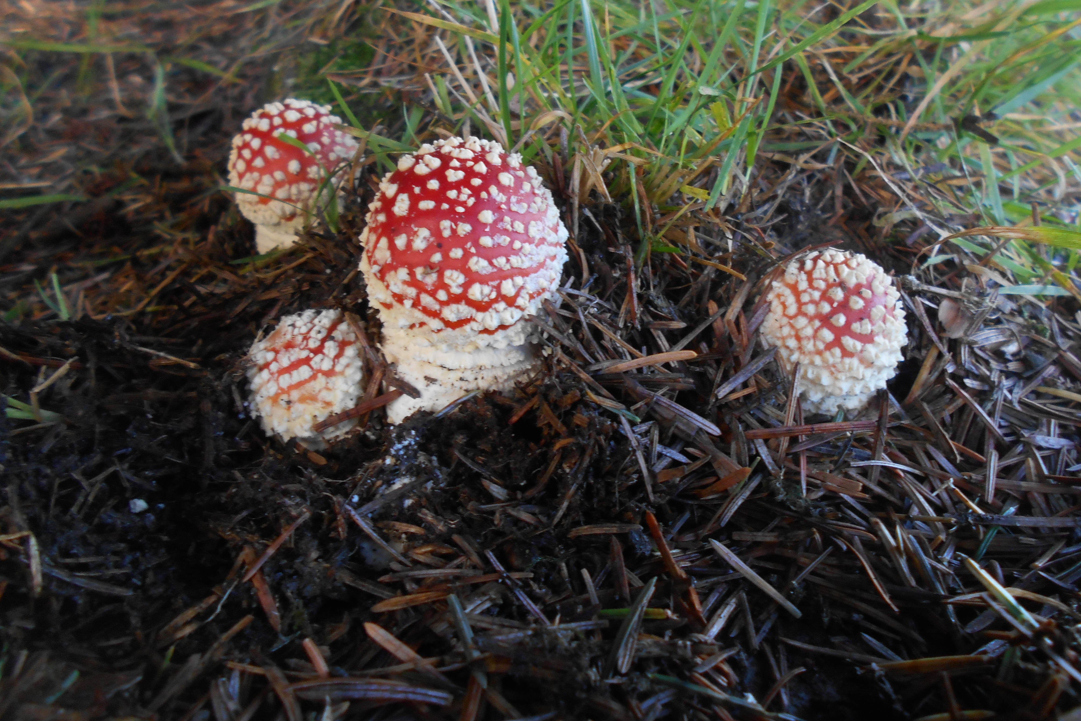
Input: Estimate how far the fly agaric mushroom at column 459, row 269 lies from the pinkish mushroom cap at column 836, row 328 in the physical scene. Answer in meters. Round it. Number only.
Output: 0.11
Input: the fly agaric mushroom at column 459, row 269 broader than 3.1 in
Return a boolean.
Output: False
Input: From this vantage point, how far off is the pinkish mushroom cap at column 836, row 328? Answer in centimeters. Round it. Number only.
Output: 21
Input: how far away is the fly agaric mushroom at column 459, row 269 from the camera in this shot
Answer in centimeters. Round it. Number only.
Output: 20
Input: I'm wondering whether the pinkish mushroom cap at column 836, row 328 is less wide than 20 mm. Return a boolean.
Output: False
